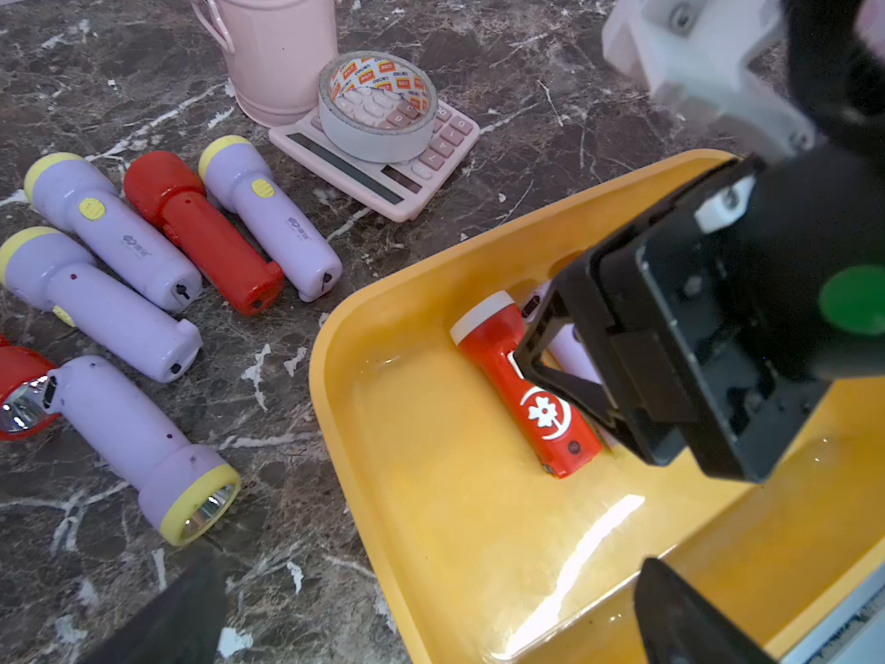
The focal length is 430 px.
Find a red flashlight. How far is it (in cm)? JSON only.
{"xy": [166, 191], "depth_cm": 29.2}
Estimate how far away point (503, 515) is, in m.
0.279
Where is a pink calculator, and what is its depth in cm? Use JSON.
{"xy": [392, 188], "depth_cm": 32.4}
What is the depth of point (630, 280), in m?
0.108
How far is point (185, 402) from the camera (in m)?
0.284
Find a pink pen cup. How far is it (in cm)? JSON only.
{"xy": [269, 18], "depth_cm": 28.4}
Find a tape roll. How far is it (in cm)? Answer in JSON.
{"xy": [371, 84], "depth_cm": 36.6}
